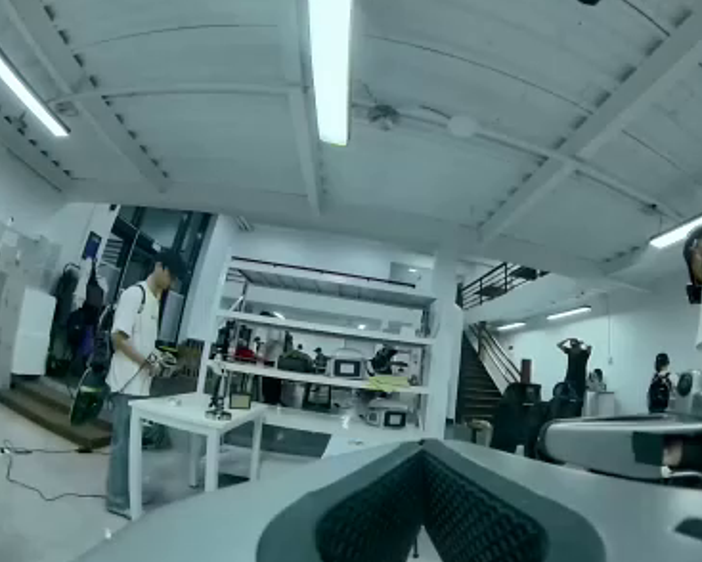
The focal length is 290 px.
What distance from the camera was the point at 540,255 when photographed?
3356 millimetres

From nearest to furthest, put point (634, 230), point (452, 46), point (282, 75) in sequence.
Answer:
1. point (452, 46)
2. point (282, 75)
3. point (634, 230)

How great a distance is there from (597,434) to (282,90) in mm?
2380

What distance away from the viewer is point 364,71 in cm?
176.2

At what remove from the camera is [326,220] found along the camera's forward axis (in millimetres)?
3293

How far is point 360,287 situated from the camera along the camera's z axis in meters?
2.538

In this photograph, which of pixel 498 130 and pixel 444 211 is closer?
pixel 498 130

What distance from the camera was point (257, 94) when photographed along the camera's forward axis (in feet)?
6.508

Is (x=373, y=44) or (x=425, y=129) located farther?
(x=425, y=129)

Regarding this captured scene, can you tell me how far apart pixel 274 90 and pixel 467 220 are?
7.957ft

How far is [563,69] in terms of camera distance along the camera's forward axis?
4.222 feet

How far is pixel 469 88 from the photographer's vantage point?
66.12 inches

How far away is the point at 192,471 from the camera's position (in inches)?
75.84

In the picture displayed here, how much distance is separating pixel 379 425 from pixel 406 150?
2.394 m

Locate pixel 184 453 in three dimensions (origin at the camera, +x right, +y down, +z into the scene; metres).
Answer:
(-1.684, 1.601, 2.419)

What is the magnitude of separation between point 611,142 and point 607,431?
2.646 m

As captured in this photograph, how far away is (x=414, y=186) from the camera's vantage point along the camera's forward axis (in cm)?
283.0

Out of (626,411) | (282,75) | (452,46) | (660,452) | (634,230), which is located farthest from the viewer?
(626,411)

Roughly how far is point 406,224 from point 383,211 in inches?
12.29

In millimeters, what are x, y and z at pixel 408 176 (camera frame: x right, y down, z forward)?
(529, -1025, 2707)

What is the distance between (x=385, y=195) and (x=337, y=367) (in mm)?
1869

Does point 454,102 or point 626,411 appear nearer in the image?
point 454,102

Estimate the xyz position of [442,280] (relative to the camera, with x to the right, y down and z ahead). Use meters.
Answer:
(1.014, -0.021, 3.090)
